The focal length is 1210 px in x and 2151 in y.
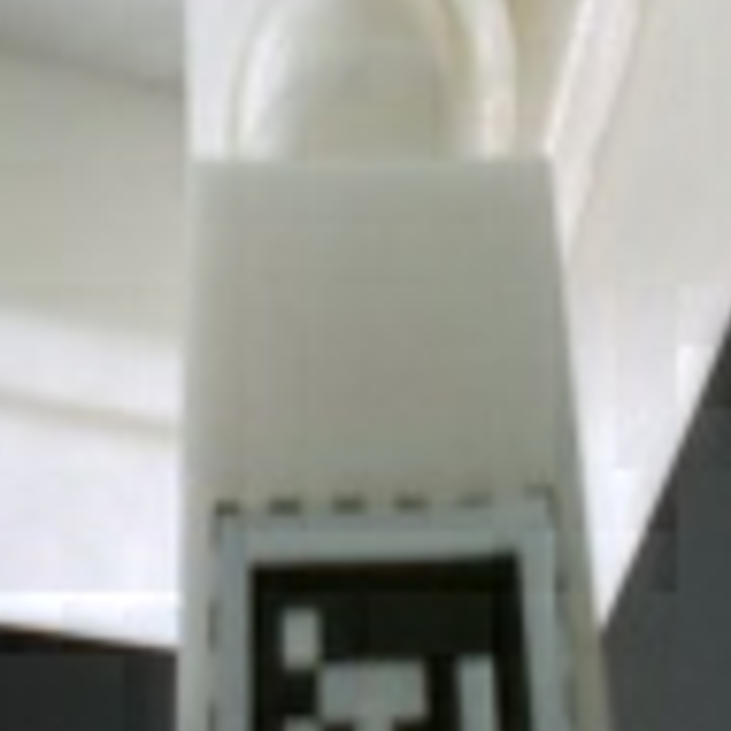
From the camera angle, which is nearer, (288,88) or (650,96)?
(288,88)

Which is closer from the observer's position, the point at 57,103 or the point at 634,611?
the point at 57,103

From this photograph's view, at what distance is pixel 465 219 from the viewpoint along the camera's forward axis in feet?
0.278

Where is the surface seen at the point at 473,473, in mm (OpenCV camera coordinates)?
(7, 4, 79)

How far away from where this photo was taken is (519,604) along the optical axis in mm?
77

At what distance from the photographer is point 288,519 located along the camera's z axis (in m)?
0.078

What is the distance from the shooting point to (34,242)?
0.134 metres

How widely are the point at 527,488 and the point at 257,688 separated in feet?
0.062

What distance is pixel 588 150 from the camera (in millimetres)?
126

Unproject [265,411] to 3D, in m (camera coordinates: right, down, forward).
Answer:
(-0.007, 0.002, 0.080)

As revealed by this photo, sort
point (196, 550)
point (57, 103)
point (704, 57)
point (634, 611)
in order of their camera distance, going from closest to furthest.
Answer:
point (196, 550)
point (704, 57)
point (57, 103)
point (634, 611)

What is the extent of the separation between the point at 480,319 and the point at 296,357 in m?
0.013

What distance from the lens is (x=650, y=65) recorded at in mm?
123

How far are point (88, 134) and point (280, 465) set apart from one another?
73mm

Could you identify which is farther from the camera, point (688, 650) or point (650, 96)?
point (688, 650)

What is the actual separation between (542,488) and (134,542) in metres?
0.074

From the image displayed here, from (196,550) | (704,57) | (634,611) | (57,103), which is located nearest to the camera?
(196,550)

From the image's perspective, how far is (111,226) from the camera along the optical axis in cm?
13.8

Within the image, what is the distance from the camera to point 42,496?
137 millimetres

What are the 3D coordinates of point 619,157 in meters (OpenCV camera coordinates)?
(0.026, -0.012, 0.127)

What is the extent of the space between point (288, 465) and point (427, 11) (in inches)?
1.13

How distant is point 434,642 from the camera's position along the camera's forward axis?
76mm
